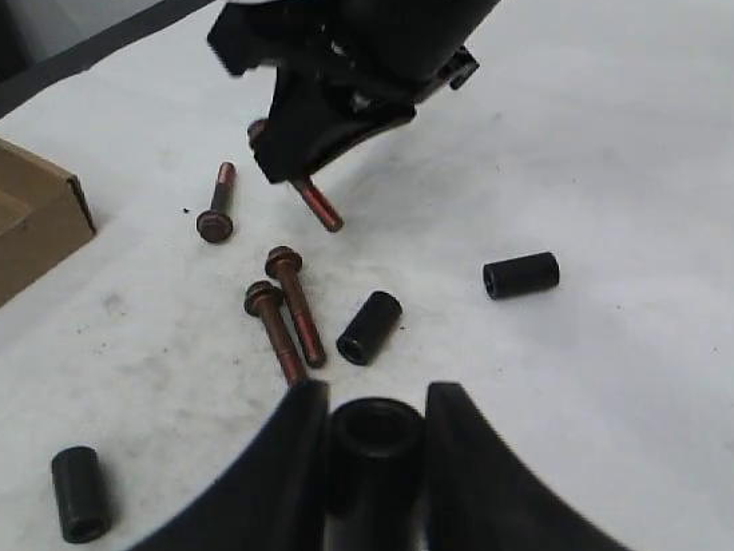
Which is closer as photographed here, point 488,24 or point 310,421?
point 310,421

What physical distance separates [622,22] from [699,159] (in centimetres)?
19.6

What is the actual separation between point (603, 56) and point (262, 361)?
1.163ft

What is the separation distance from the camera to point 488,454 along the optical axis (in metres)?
0.091

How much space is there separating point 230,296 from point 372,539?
0.245 metres

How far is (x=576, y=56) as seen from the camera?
0.495 m

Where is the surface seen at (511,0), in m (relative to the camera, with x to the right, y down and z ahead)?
(0.128, -0.244, 0.581)

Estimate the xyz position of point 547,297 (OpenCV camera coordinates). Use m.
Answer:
(0.088, 0.011, 0.321)

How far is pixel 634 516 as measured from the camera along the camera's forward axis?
24.1cm

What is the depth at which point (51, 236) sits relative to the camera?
0.361 metres

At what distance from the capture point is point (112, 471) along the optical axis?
276 millimetres

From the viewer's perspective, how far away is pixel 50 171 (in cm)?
37.0

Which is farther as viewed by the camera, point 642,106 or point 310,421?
point 642,106

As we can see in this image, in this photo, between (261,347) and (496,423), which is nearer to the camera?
(496,423)

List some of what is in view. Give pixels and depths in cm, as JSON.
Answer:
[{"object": "sleeve", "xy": [375, 488], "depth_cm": 10.5}]

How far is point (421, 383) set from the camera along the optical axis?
0.957 ft

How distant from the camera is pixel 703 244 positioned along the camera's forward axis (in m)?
0.337

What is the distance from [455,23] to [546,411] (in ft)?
0.529
